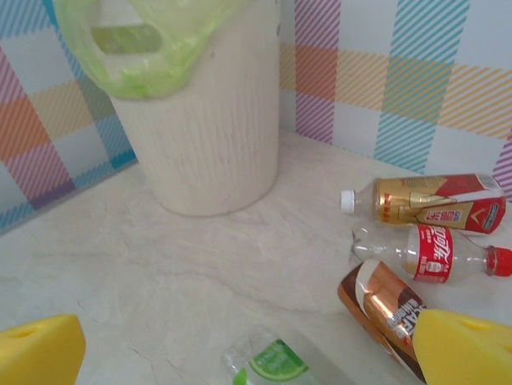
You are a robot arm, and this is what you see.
<question>Told to pick the object farther right in the photo, which should the robot choose: the green bottle located at (x=275, y=372) or the red bottle located at (x=436, y=252)?
A: the red bottle
B: the green bottle</question>
<answer>A</answer>
<question>Someone faces the lens and wants the green bottle located at (x=275, y=372). Starting from the brown bottle located at (x=389, y=314), which way should they reach, their left or right?
A: left
B: right</question>
<answer>B</answer>
<question>After giving the photo a quarter turn to the right, is the gripper below or above the red bottle located at (x=436, y=252)?
A: below
B: above</question>
<answer>B</answer>
<question>If the green bottle located at (x=275, y=372) and the gold bottle located at (x=432, y=204) were towed in a line straight toward the camera, would the green bottle located at (x=275, y=372) be in front?
A: yes
B: no</question>
<answer>A</answer>
